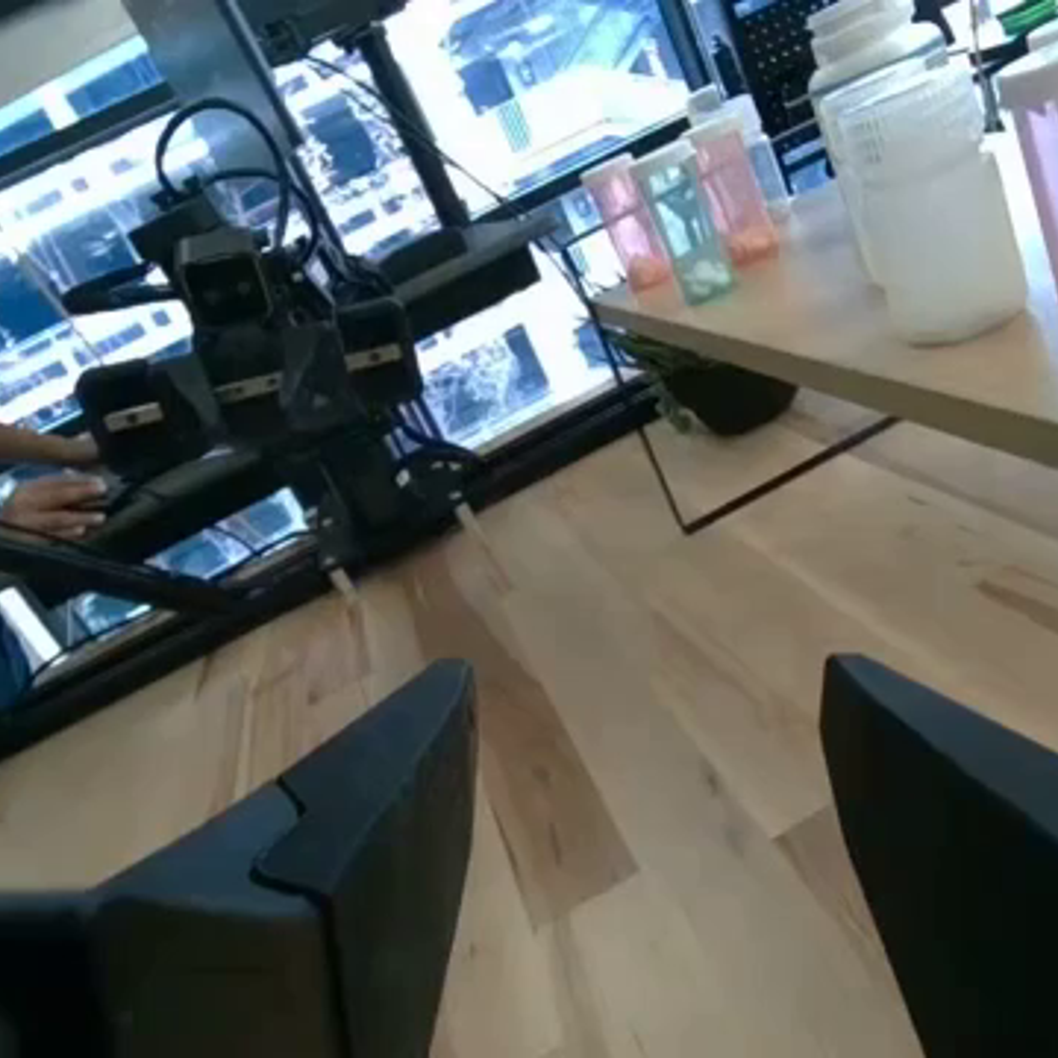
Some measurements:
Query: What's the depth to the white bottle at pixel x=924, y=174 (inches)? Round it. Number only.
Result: 9
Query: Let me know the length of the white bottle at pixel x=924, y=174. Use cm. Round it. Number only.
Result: 6
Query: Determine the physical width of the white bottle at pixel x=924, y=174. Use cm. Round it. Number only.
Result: 3
